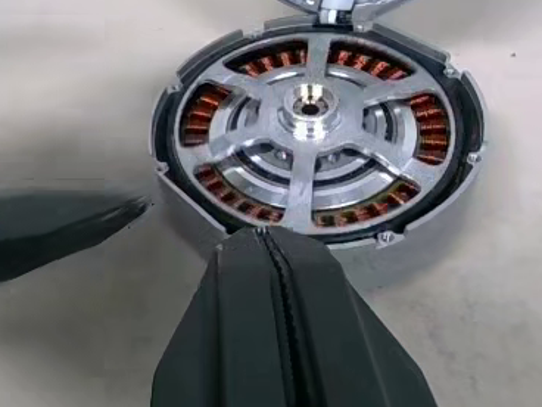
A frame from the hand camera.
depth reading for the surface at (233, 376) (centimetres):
6
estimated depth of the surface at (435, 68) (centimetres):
18
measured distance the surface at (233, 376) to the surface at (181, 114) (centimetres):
12
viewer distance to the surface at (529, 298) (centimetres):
16
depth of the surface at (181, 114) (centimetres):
17
